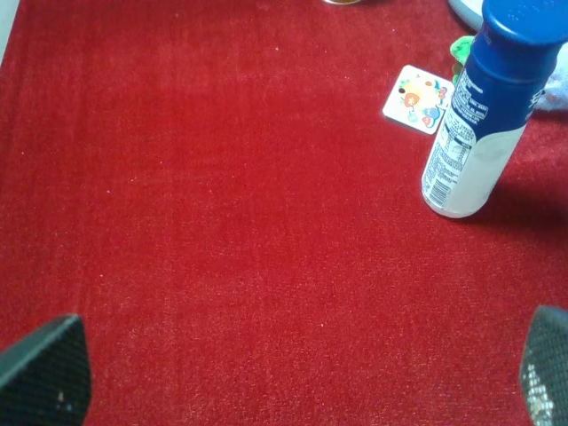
Q: Give the depth of the spot at pixel (498,30) relative to the camera. Report lengths in inches. Roughly is fine.
A: 11 inches
Q: Tell me how far into the scene the bottle seen at (479,116) sits, measured from the camera. Report lengths in inches. Roughly is fine.
A: 13 inches
Q: quick check: the red cloth seen at (223,223) or the spot at pixel (40,19) closer to cam?
A: The red cloth seen at (223,223)
Q: Taking depth into account, what's the distance between the red cloth seen at (223,223) and the bottle seen at (479,116)? Report lengths in inches. Roughly is fine.
A: 8 inches
Q: How much farther away does the spot at pixel (74,143) sit than the spot at pixel (224,413)? Report lengths in inches. Roughly is fine.
A: 4 inches
